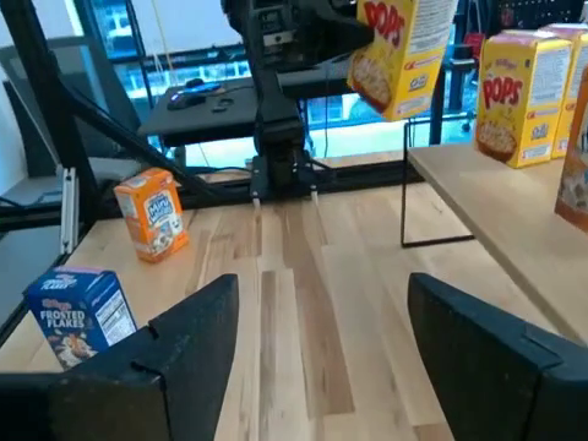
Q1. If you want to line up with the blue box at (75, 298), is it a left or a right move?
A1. left

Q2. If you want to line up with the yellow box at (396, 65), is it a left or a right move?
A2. right

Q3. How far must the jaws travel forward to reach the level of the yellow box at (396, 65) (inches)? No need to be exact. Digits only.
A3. 10

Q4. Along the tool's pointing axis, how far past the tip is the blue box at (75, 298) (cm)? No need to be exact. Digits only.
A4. 21

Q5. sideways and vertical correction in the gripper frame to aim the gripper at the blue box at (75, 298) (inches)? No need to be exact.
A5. left by 8, down by 5

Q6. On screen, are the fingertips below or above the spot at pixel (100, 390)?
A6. above

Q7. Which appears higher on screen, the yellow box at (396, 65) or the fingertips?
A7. the yellow box at (396, 65)

